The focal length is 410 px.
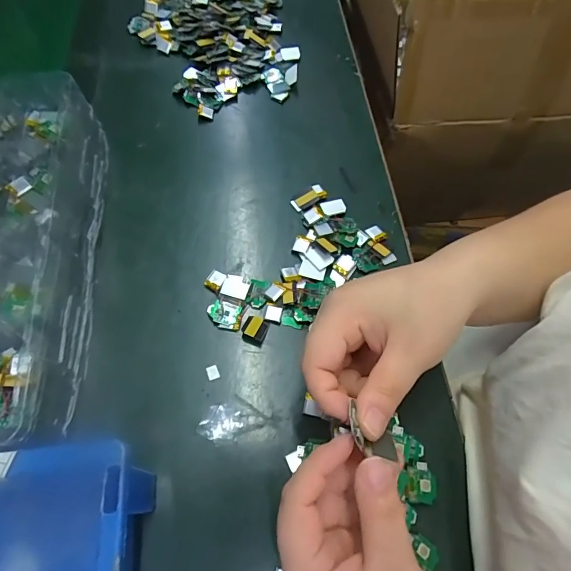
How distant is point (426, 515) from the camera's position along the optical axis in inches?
11.06

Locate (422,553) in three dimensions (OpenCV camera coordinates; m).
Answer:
(0.089, 0.173, 0.269)

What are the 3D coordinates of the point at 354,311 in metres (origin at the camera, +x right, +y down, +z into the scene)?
(0.038, 0.014, 0.227)

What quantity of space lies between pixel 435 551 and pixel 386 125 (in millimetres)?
443

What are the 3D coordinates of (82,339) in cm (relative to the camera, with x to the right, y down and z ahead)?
(-14.8, 4.0, 30.2)

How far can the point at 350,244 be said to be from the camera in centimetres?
37.2

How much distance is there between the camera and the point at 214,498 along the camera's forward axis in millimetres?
279

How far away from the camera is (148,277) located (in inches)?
14.11

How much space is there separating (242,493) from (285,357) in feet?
0.330

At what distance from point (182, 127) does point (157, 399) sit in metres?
0.285

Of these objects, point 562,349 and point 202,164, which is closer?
point 562,349

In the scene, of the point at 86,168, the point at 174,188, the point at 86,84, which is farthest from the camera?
the point at 86,84

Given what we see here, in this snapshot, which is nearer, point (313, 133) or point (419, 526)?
point (419, 526)

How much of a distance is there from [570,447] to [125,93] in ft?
1.625

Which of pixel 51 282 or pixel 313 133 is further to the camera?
pixel 313 133

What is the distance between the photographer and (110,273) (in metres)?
0.352

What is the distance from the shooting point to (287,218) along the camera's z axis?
391 mm

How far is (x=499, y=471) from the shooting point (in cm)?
24.8

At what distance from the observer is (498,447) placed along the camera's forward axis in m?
0.260

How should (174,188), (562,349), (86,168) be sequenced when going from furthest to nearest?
(174,188)
(86,168)
(562,349)

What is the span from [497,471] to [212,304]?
230 mm

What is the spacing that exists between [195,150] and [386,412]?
0.325 metres

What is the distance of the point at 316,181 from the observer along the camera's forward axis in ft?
1.337
